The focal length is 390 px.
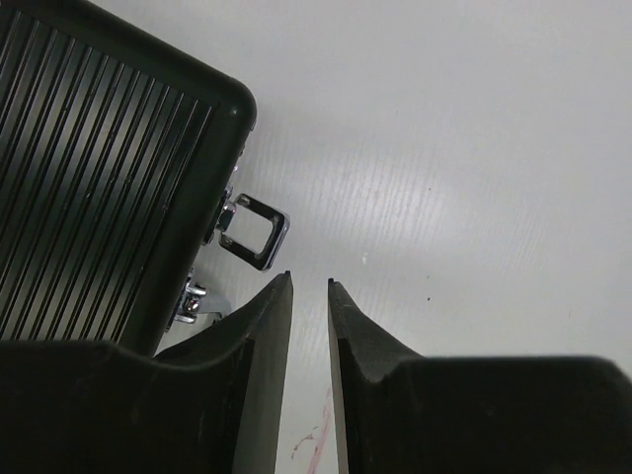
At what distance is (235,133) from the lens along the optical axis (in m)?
0.142

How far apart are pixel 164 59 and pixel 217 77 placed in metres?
0.018

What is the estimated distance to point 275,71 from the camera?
199mm

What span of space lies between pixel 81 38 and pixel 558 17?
26.8cm

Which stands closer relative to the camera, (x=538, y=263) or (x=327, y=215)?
(x=327, y=215)

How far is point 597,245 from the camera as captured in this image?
0.296 meters

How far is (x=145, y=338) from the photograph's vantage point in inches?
5.88

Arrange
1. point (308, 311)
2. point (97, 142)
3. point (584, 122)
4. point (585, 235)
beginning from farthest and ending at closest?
point (585, 235) > point (584, 122) > point (308, 311) > point (97, 142)

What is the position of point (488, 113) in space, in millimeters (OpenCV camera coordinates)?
(107, -81, 242)

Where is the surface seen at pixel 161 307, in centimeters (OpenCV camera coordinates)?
(-6.1, 2.5, 14.9)

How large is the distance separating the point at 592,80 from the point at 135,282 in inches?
12.09

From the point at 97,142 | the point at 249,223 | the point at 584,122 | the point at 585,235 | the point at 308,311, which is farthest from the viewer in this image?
the point at 585,235

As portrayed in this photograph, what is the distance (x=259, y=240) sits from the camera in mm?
216

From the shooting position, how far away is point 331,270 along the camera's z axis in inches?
9.19

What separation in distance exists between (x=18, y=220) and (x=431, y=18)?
222mm

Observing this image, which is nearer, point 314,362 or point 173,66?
point 173,66

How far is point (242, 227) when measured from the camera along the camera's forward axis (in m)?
0.212

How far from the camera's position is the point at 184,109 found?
134mm

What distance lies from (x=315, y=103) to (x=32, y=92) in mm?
128

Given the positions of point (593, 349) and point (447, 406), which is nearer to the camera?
point (447, 406)

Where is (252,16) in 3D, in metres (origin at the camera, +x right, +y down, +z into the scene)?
(-0.033, -0.112, 0.190)

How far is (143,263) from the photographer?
0.142m

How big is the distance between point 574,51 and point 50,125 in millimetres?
297
